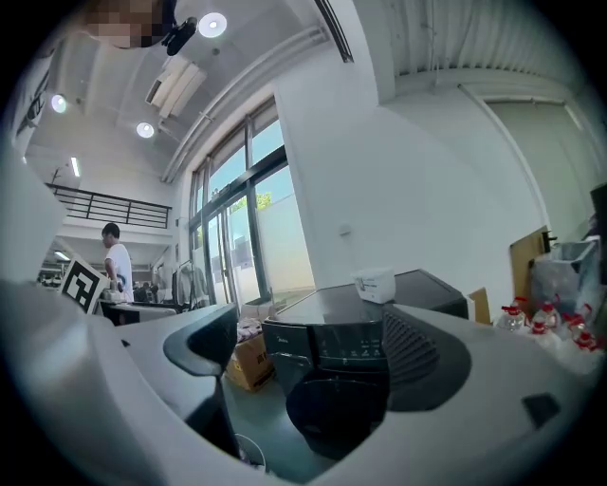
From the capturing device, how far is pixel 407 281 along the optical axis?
1.615 ft

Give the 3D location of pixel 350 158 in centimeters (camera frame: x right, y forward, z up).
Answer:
(41.7, 122.0, 75.9)

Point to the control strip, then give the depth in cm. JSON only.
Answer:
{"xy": [351, 341], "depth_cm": 29.2}

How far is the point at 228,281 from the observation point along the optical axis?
2.478 metres

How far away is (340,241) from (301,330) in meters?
0.945

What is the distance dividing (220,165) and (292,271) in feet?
11.148

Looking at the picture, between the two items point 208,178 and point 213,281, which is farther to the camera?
point 208,178

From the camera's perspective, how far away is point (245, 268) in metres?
2.282

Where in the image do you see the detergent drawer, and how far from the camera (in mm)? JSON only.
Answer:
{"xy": [285, 343], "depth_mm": 379}

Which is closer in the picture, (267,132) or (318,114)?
(318,114)

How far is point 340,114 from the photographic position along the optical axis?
1.285 m

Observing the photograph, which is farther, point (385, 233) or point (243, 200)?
point (243, 200)

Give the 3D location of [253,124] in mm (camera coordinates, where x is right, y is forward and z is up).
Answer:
(-1241, 2746, 2679)

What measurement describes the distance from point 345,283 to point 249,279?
1681 millimetres

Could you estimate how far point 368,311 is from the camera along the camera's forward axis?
34.5cm

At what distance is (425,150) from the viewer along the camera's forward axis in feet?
2.982

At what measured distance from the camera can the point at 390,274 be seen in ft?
1.194

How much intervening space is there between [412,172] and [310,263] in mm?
1202

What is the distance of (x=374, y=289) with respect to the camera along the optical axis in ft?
1.246
